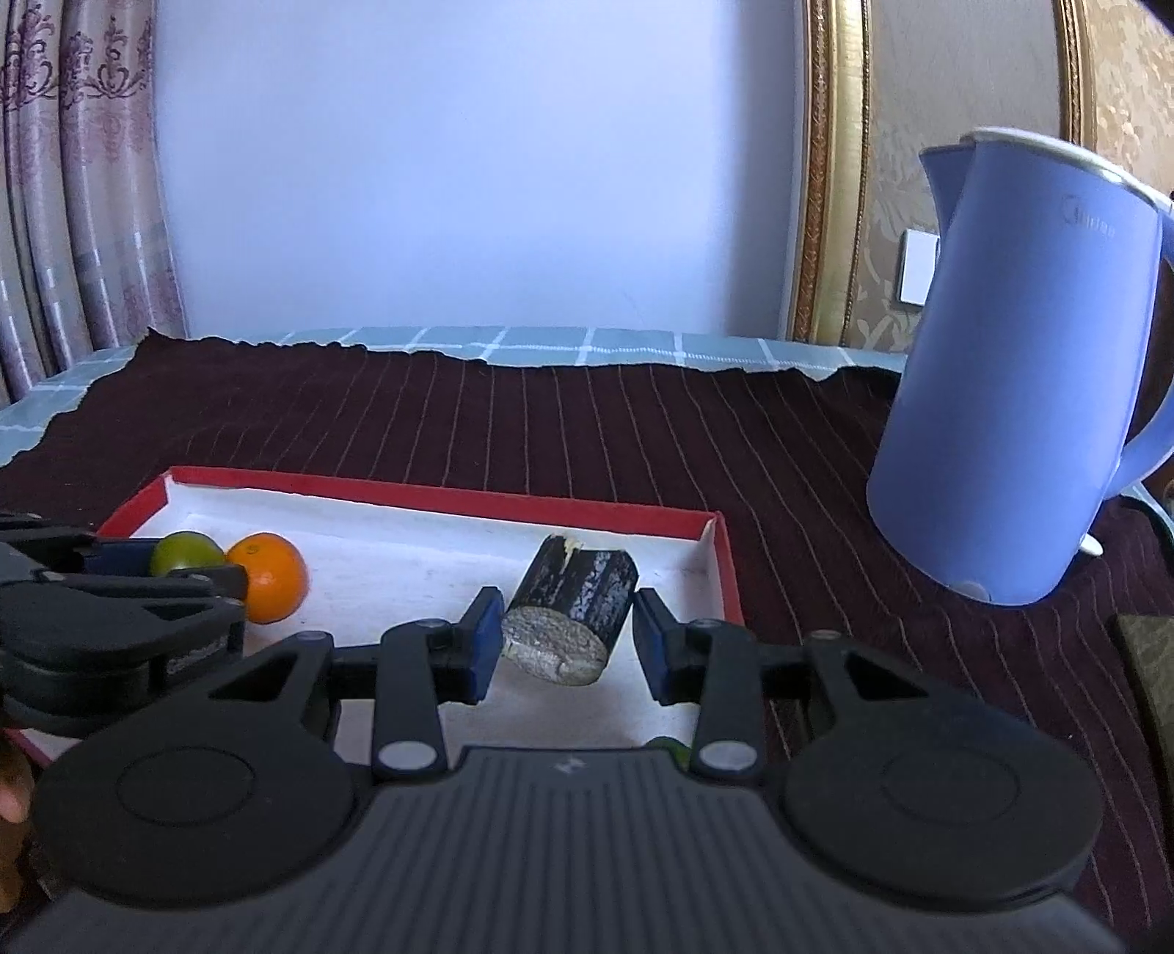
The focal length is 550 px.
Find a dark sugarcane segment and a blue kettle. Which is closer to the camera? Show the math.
Dark sugarcane segment: pixel (569, 610), depth ~ 12.4 cm
Blue kettle: pixel (1004, 448), depth ~ 19.3 cm
Depths: 12.4 < 19.3
Closer: dark sugarcane segment
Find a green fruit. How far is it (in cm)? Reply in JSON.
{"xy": [181, 551], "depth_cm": 17.0}
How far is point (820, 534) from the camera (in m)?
0.269
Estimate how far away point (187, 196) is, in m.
0.811
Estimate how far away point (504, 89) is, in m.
0.626
